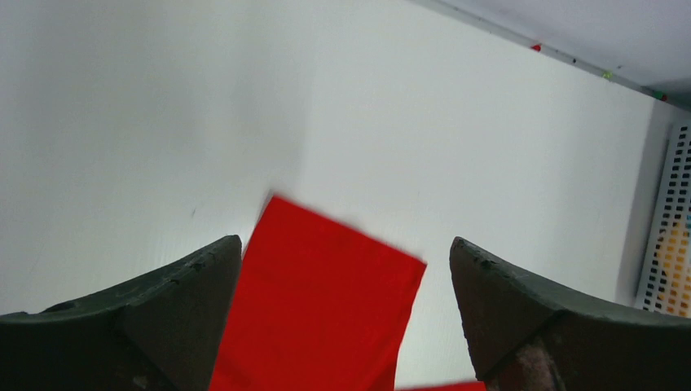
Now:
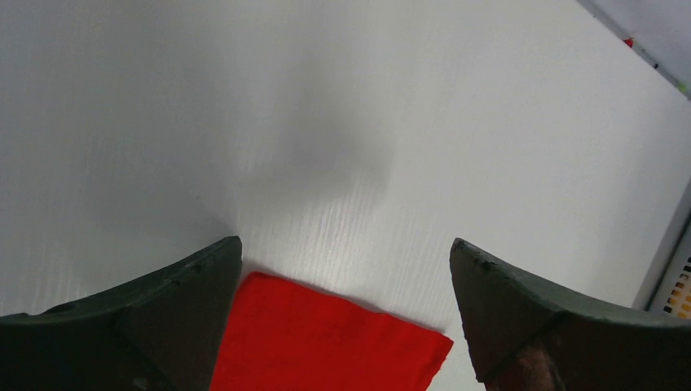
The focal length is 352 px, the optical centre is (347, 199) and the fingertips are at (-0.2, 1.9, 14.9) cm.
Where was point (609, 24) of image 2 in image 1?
[510, 36]
